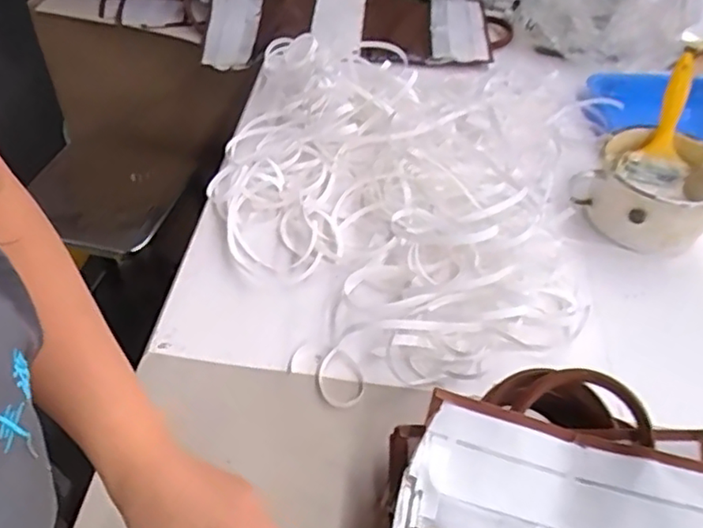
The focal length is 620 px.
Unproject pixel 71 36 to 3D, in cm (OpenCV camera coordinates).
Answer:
(-53.7, -43.5, 116.5)

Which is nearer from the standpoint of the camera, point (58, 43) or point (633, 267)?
point (633, 267)

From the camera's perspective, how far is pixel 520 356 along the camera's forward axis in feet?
2.068

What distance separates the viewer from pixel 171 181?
1.228 m

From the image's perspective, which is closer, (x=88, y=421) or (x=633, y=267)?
(x=88, y=421)

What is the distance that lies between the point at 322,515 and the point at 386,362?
0.159m

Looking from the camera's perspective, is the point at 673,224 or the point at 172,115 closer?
the point at 673,224

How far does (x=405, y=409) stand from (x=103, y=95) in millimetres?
941

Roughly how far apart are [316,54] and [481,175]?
30.7 cm

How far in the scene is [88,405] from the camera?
367mm

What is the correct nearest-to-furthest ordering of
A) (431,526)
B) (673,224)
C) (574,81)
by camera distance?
1. (431,526)
2. (673,224)
3. (574,81)

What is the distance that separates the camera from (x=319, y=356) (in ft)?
2.022

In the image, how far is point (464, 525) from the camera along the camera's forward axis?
1.436ft

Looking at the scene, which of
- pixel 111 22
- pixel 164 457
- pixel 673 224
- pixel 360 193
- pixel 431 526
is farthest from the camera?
pixel 111 22

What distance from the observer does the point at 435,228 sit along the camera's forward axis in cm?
66.8

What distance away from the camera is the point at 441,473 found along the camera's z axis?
446mm

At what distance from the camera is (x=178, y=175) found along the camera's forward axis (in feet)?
4.000

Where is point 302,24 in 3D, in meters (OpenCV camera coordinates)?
(-0.086, -0.416, 1.063)

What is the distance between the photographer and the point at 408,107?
821 mm

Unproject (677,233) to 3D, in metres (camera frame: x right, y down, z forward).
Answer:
(0.366, -0.034, 0.700)

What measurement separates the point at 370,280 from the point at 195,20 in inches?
28.63

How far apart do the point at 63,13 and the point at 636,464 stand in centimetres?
119.7

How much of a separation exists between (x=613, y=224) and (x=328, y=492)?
1.539ft
